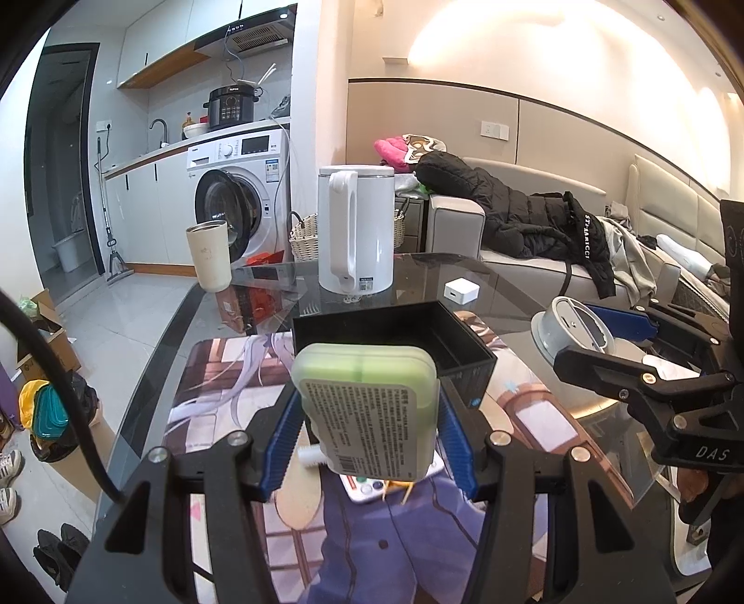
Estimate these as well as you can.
### What displacement of the white kettle at pixel (349, 260), in camera-frame left/right, up/down and forward/back, would make it coincide with the black box at pixel (427, 325)? Measure in meters. Count left and down and forward as positive.
[-0.101, +0.094, -0.088]

### one word, left or right: which side of the black box at pixel (427, 325) is the beige tumbler at pixel (208, 238) on in the picture?
left

### Suppose the fingers open to 0.2 m. Is the white kettle at pixel (349, 260) narrow enough to slip between them?
Yes

